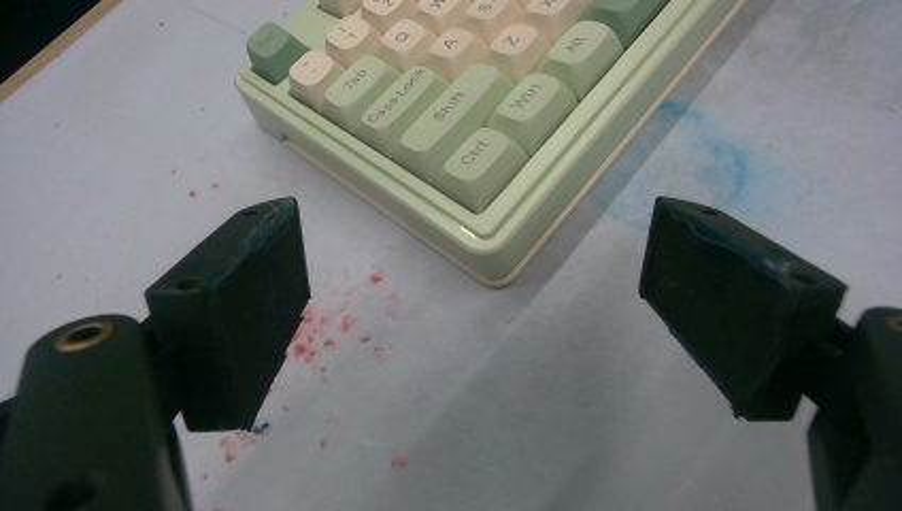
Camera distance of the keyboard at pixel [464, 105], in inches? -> 5.4 in
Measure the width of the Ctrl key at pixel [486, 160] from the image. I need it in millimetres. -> 22 mm
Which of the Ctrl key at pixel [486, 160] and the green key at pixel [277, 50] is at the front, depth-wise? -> the Ctrl key
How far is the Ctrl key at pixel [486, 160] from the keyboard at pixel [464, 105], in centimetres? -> 2.2 cm
